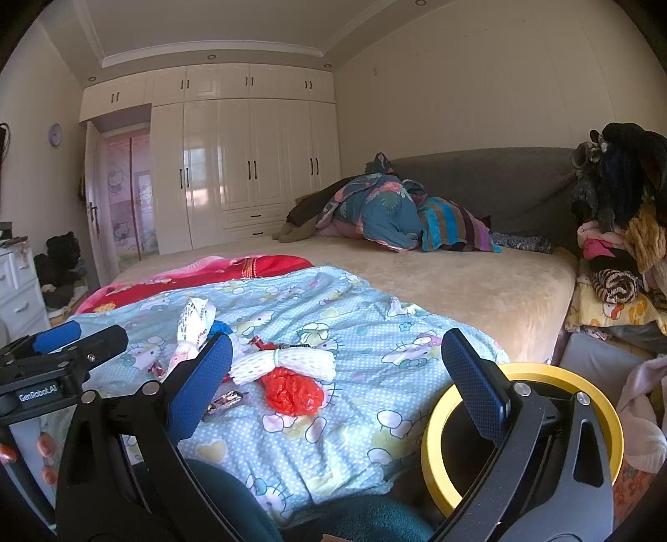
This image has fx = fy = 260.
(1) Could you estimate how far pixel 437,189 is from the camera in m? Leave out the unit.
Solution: 1.82
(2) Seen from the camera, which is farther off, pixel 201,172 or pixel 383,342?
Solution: pixel 201,172
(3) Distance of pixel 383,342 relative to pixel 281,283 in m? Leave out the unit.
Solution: 0.41
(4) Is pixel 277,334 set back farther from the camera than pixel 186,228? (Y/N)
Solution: N
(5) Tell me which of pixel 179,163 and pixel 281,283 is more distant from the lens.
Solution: pixel 179,163
